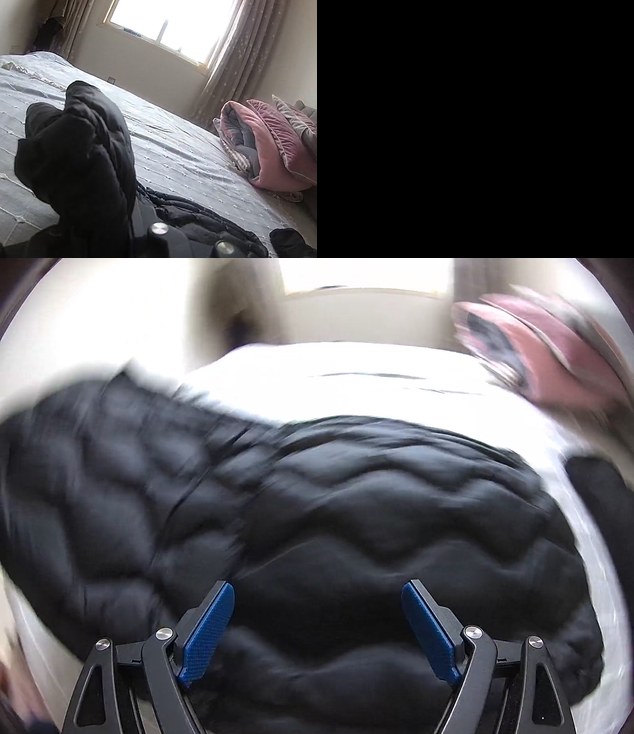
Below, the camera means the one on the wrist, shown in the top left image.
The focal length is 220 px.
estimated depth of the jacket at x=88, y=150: 0.082 metres
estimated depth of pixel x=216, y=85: 2.448 metres
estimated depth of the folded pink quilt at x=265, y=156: 1.009 metres
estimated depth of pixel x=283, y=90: 2.094 metres
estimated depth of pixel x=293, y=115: 1.177 metres
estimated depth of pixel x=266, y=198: 0.986 metres
